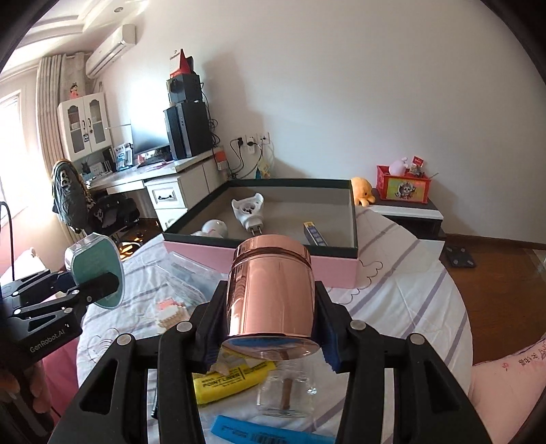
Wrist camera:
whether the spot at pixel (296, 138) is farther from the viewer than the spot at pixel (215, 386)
Yes.
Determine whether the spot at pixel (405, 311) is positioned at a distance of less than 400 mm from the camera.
Yes.
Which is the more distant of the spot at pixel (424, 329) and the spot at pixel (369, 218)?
The spot at pixel (369, 218).
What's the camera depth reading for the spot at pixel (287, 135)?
1311 mm.
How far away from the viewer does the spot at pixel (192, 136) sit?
1193 mm.
